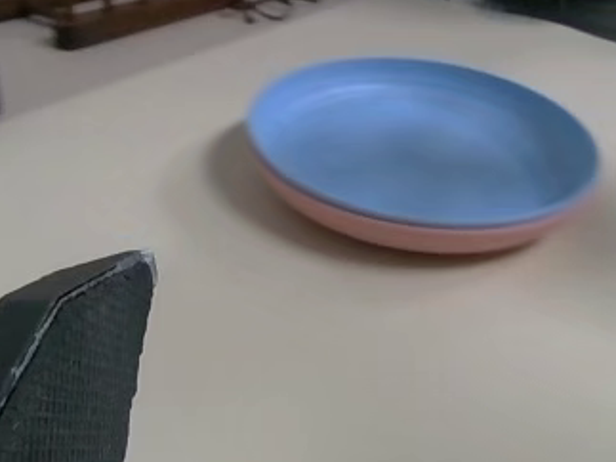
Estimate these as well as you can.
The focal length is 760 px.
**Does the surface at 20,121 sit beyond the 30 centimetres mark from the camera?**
yep

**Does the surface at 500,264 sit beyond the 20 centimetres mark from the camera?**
yep

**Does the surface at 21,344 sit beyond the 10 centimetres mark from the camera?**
nope

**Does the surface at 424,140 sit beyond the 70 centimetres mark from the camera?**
nope

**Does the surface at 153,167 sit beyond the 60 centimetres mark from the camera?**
nope

